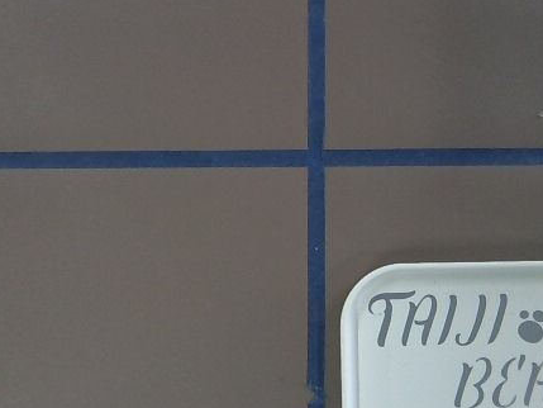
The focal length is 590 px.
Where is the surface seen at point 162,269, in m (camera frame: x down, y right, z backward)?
(0.038, -0.063, -0.339)

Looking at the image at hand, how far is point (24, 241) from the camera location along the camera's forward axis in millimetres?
338

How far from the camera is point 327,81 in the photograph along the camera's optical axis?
341 millimetres

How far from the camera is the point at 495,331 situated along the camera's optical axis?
336 mm

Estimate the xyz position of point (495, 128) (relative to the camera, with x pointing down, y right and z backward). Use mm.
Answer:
(-43, 128, -342)

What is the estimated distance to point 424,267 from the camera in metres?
0.332

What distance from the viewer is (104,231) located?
0.339 m

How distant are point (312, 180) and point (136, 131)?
0.347 feet

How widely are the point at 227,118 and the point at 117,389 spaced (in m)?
0.170

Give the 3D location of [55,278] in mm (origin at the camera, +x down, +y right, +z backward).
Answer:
(43, -126, -338)

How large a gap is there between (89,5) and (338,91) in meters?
0.153

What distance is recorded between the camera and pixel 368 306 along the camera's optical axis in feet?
1.099

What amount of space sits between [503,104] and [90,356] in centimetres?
27.8

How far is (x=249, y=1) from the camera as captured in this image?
1.122 feet

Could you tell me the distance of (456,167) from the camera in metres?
0.341

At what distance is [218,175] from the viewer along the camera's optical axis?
34.0 cm

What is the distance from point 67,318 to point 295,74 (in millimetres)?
194

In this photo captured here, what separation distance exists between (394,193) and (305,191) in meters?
0.051
